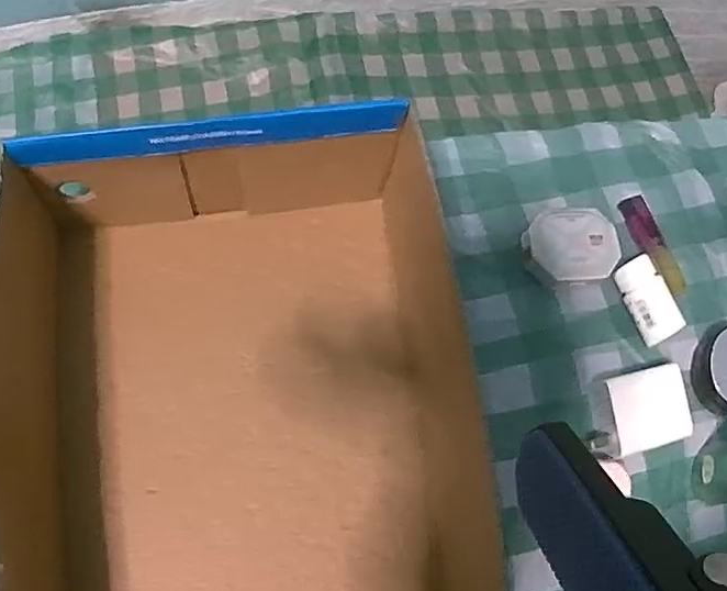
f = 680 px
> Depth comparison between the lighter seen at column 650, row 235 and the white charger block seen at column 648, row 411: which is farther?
the lighter
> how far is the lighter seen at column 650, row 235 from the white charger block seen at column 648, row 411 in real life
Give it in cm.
13.3cm
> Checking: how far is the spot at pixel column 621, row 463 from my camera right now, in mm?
410mm
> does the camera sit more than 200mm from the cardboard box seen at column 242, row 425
yes
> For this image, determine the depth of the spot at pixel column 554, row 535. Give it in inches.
4.1in
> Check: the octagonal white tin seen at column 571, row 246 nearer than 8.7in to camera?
no
